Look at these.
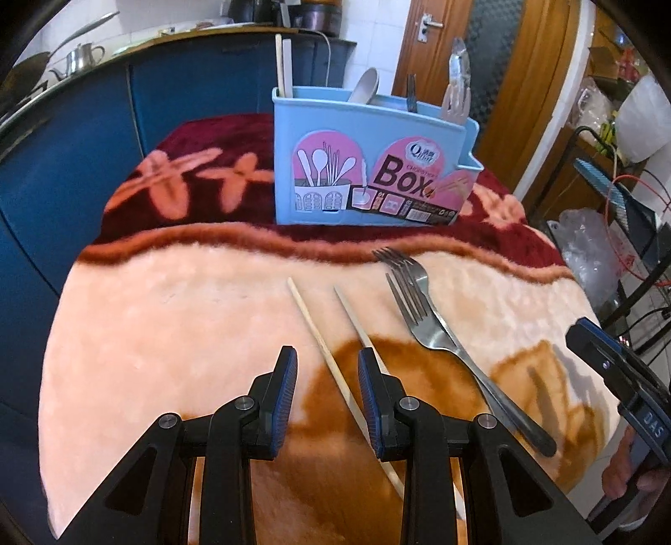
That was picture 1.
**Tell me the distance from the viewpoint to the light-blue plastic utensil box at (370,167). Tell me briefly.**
17.7 cm from the camera.

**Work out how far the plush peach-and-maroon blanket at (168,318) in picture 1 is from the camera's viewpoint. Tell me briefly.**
Estimated at 14.6 cm.

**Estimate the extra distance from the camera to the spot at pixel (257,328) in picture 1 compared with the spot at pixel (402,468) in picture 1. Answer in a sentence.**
That's about 4.1 cm.

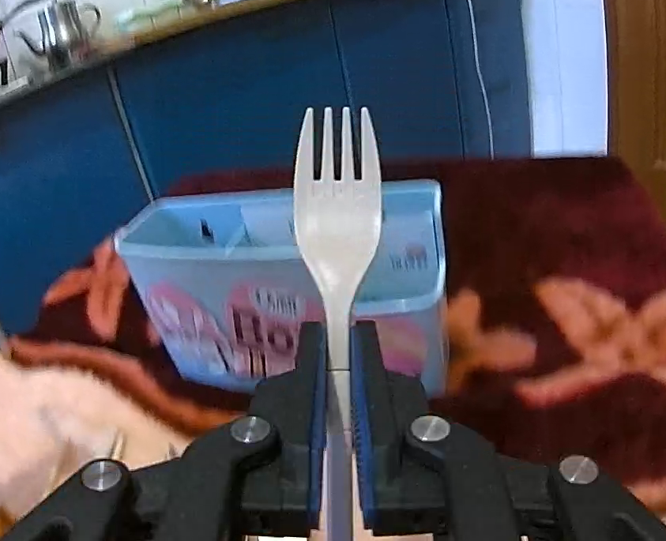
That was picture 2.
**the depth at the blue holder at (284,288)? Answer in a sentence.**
It's roughly 24.5 cm from the lens.

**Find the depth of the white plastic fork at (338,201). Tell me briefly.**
Roughly 13.8 cm from the viewpoint.

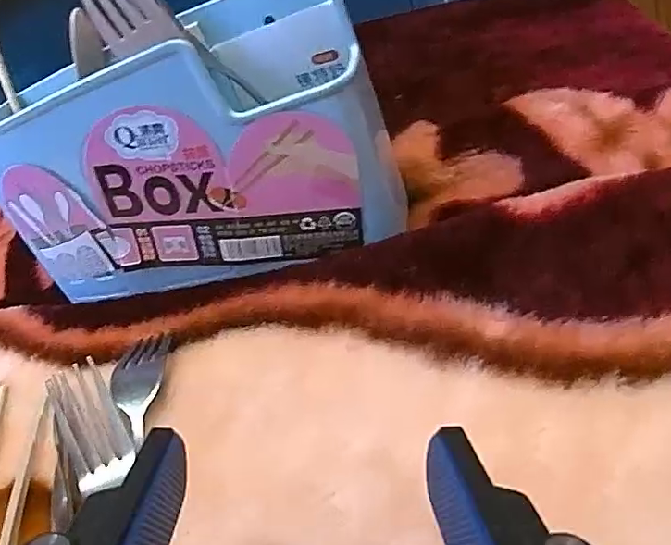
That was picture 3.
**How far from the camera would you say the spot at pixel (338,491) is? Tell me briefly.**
15.1 cm from the camera.

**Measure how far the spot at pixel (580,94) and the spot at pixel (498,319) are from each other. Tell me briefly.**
Around 16.0 cm.

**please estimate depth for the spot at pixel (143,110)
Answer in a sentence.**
That's 19.9 cm.

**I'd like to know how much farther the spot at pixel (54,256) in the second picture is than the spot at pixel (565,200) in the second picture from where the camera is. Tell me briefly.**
Roughly 31.9 cm.

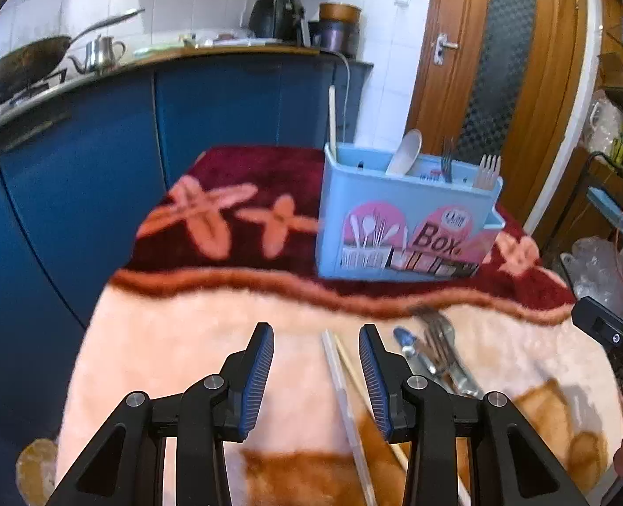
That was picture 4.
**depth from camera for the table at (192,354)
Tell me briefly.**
Maybe 17.5 cm.

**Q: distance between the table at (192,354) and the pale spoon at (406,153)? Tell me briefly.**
Estimated: 23.9 cm.

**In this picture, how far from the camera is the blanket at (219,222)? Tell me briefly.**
Roughly 29.4 cm.

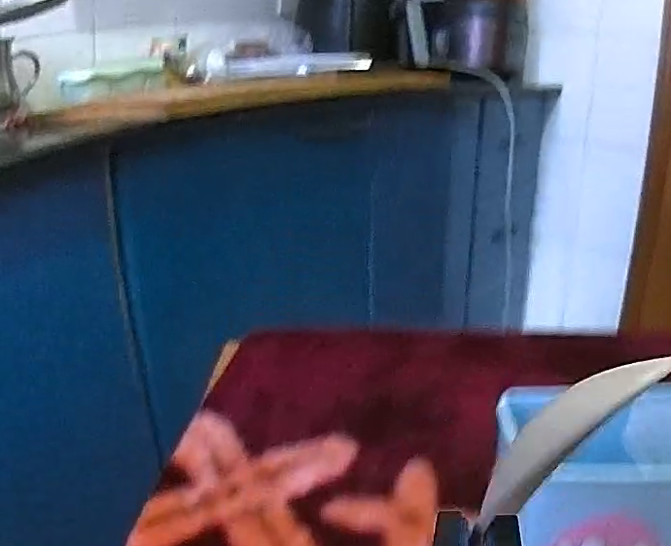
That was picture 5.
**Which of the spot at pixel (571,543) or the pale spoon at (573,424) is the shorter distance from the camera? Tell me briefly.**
Looks like the pale spoon at (573,424).

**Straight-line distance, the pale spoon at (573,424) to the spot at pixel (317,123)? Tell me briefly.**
Roughly 79.8 cm.

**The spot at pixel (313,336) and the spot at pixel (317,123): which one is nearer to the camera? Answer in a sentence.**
The nearer one is the spot at pixel (313,336).

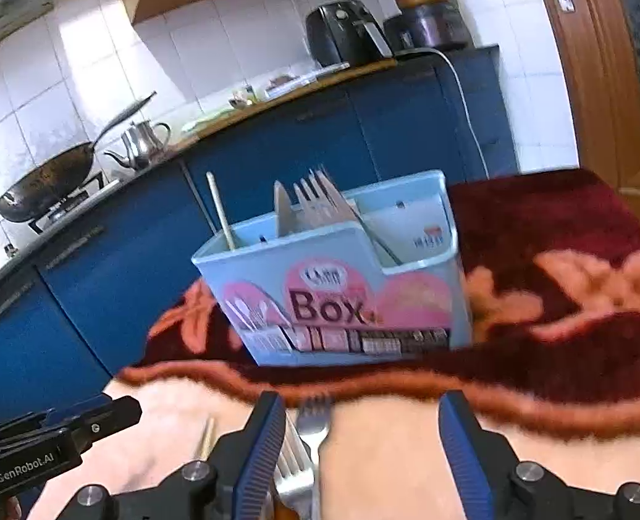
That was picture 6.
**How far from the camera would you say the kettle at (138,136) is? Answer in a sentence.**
It's about 104.6 cm away.

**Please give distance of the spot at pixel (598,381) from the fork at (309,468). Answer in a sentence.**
I get 17.8 cm.

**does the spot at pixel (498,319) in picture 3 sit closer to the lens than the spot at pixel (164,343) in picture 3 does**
Yes.

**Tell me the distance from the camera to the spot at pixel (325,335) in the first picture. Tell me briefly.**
15.6 cm, roughly.

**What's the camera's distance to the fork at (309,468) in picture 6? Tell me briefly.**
Depth: 19.8 cm.

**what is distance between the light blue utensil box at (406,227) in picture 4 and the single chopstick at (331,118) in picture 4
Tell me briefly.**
Around 11.3 cm, point to point.

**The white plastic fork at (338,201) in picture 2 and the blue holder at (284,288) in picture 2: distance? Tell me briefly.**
approx 11.4 cm

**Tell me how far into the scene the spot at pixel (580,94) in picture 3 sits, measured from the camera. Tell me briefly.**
Roughly 26.8 cm from the viewpoint.

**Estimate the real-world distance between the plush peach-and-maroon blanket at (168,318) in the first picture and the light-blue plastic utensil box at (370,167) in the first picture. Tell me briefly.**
Roughly 17.7 cm in a straight line.

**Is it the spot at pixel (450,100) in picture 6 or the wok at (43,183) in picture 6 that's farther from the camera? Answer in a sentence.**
I think the spot at pixel (450,100) in picture 6.

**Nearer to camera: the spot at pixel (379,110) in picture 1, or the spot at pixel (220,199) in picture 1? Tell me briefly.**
Closer: the spot at pixel (379,110) in picture 1

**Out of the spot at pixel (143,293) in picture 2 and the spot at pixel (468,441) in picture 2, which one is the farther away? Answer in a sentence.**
The spot at pixel (143,293) in picture 2 is further.

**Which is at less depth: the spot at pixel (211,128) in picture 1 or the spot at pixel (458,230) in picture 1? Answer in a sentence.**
The spot at pixel (458,230) in picture 1 is closest.

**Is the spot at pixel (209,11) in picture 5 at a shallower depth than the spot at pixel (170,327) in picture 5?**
No.

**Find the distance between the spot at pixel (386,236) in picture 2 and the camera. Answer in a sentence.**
It's about 28.2 cm away.

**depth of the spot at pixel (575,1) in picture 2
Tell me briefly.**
114.7 cm from the camera.

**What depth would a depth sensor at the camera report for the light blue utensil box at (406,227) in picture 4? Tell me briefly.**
Close to 21.3 cm.

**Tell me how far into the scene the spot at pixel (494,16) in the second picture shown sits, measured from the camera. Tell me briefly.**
120.9 cm from the camera.

